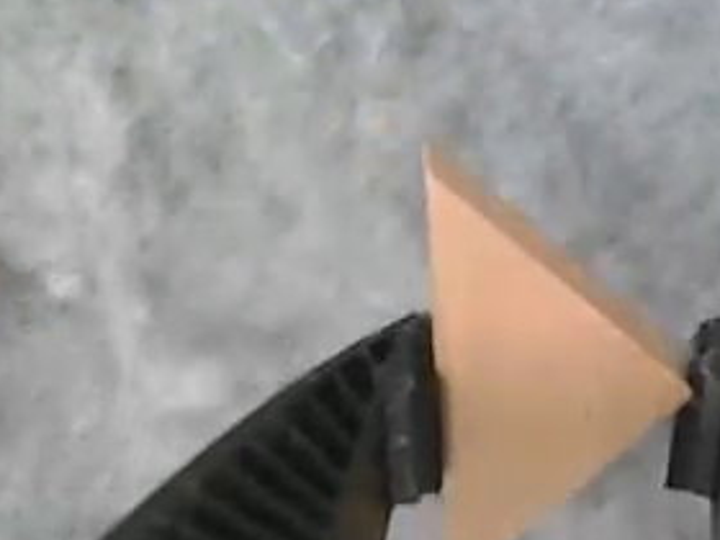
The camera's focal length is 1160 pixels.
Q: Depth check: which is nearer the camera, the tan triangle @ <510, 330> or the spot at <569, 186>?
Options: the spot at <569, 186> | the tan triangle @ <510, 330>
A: the tan triangle @ <510, 330>
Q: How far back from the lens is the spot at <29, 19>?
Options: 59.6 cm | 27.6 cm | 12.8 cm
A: 12.8 cm
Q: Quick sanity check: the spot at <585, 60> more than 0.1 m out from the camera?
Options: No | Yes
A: Yes
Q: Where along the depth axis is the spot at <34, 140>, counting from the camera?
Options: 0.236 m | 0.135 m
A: 0.135 m
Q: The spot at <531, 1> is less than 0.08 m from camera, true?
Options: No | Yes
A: No
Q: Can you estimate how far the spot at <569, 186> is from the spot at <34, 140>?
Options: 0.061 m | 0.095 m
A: 0.061 m
